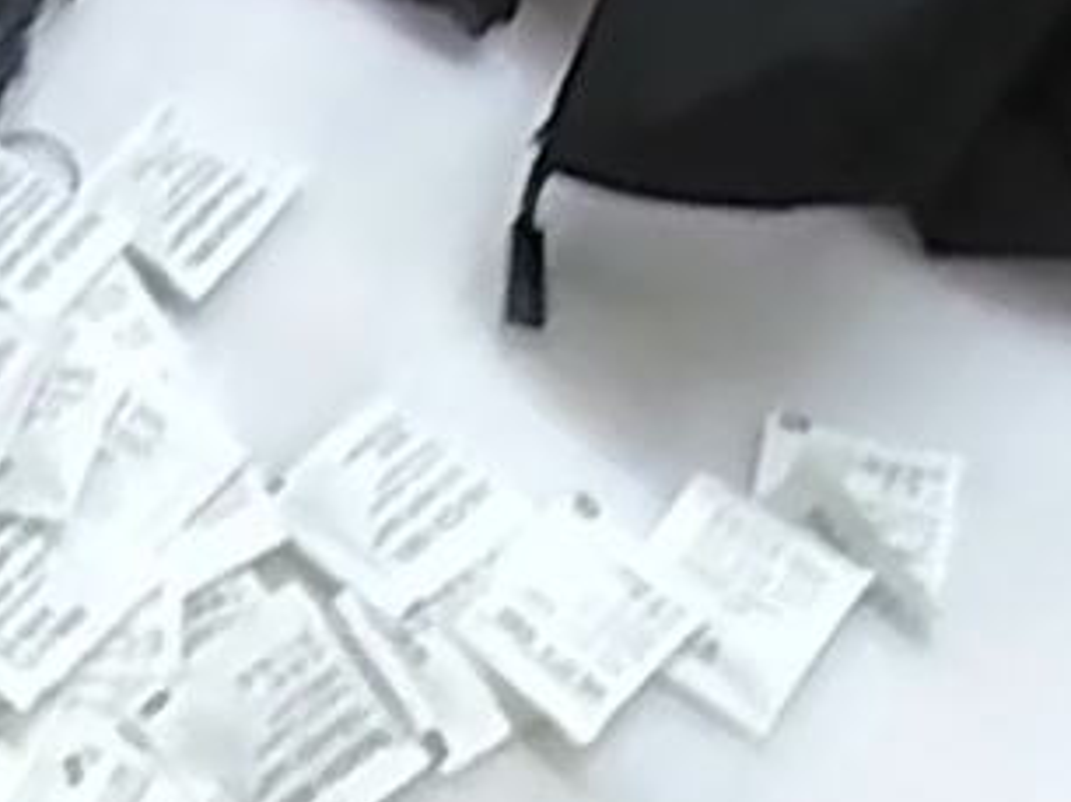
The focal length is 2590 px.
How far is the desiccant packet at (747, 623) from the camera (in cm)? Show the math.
Edges: (648, 536), (822, 654)
Real size ≈ 4.1 cm
Apparent size = √((822 − 648)² + (654 − 536)²) = 210 px
Depth = focal length × real size ÷ apparent size = 2590 × 4.1 ÷ 210 = 50.6 cm
